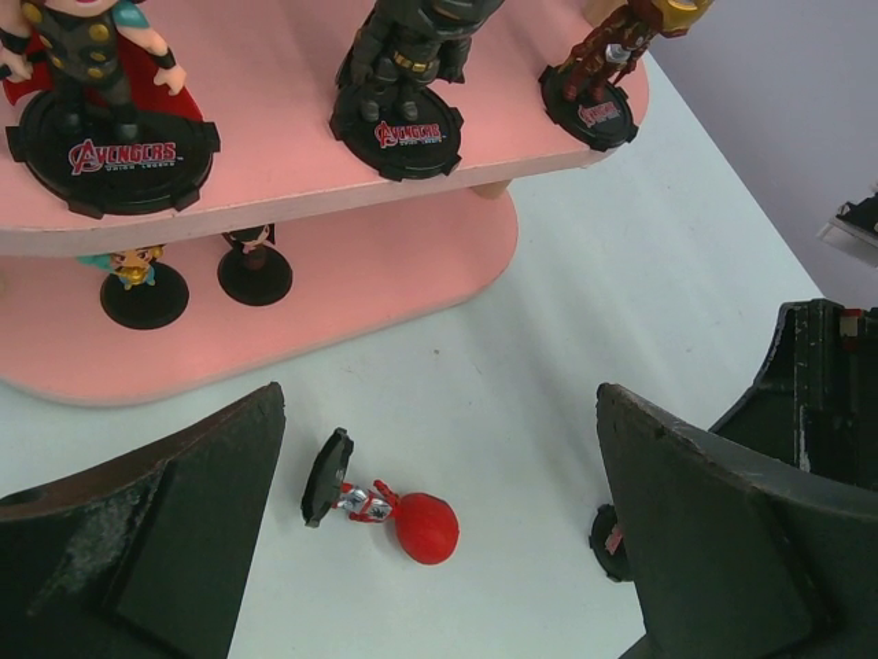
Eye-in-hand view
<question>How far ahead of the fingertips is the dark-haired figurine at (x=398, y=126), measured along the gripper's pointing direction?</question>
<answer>12.4cm</answer>
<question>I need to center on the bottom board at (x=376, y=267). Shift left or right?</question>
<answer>left</answer>
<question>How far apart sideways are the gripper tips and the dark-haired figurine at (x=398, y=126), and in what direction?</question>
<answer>left by 1.6cm</answer>
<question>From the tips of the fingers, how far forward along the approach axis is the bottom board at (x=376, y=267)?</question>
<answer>20.6cm</answer>
